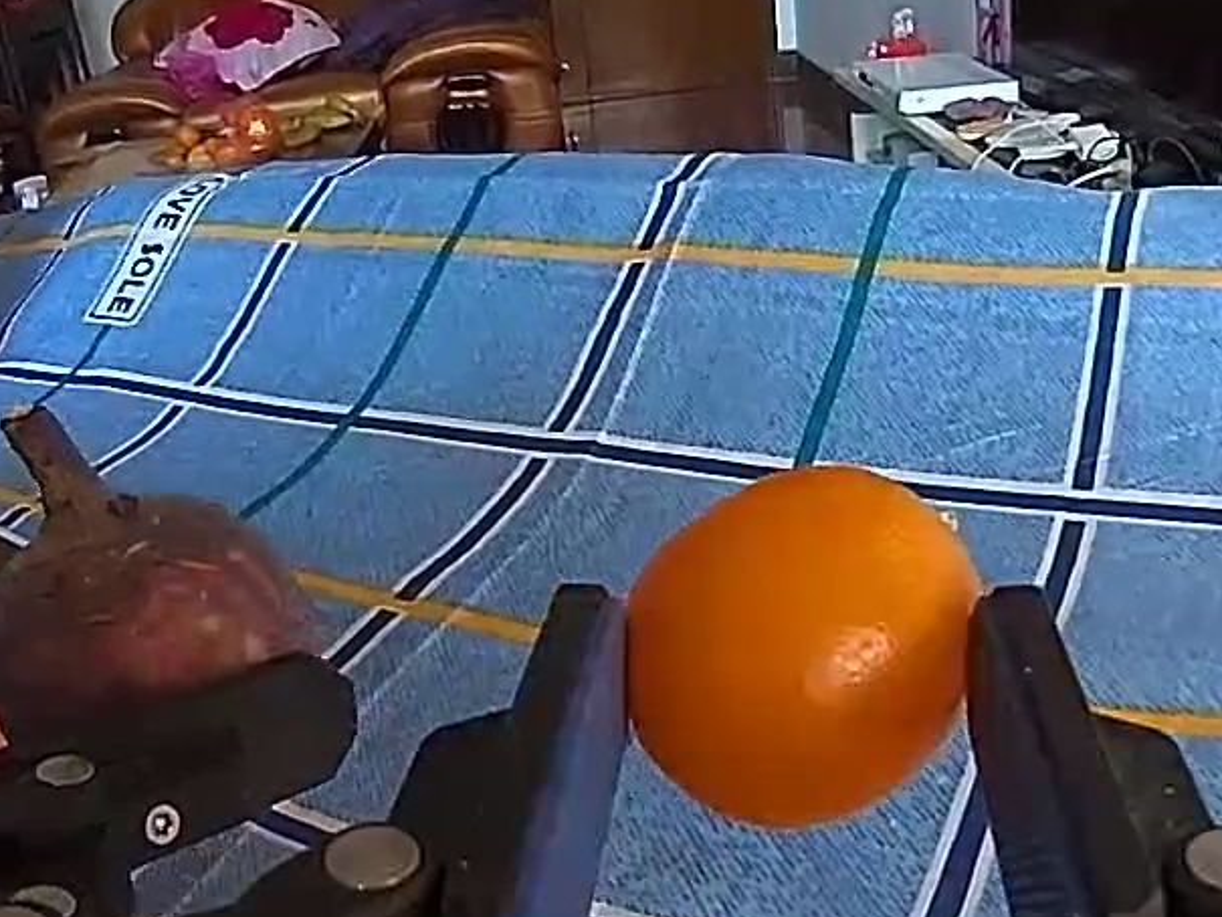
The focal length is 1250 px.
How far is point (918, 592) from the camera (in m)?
0.115
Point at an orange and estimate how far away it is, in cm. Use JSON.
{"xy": [800, 619], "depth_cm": 11.3}
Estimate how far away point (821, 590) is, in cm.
11.4
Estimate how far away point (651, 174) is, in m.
0.436
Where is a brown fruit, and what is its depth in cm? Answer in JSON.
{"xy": [140, 600], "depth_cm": 14.0}
